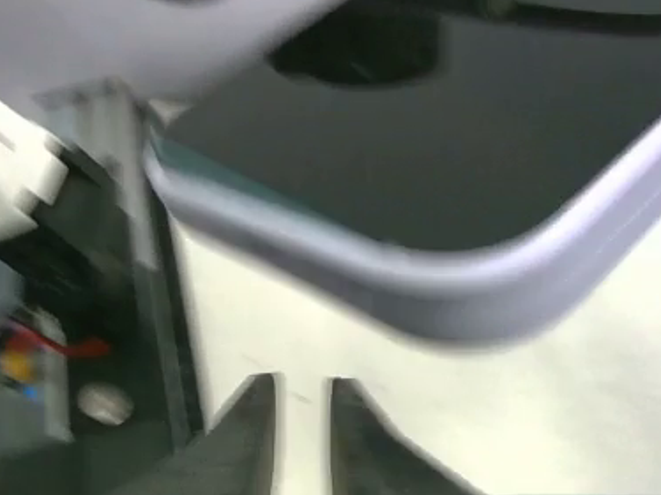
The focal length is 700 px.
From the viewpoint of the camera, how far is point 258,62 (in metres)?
0.121

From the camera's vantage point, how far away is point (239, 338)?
52.4 centimetres

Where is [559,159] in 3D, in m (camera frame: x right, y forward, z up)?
(0.025, 0.076, 0.009)

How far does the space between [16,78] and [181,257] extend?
0.956 ft

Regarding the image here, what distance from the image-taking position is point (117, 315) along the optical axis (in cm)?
51.9

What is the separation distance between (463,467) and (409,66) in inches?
15.04

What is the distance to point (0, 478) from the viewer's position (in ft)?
1.545

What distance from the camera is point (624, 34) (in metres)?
0.095

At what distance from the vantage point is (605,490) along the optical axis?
1.381 feet

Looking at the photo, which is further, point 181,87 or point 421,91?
point 181,87

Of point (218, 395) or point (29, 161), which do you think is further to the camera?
point (218, 395)

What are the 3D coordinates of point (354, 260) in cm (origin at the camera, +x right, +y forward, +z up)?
(0.2, 7.4, -0.2)

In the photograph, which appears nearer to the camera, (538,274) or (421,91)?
(538,274)

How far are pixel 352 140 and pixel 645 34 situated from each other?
41 millimetres

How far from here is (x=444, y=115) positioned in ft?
0.300

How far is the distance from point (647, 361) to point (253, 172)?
450 mm

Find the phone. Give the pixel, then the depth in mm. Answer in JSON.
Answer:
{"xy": [462, 133], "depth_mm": 87}

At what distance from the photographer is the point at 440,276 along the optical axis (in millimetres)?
67
